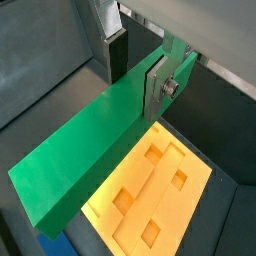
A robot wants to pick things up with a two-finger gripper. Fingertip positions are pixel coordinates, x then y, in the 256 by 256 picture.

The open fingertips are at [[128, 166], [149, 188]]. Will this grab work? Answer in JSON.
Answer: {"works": true}

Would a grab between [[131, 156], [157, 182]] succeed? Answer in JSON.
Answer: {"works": true}

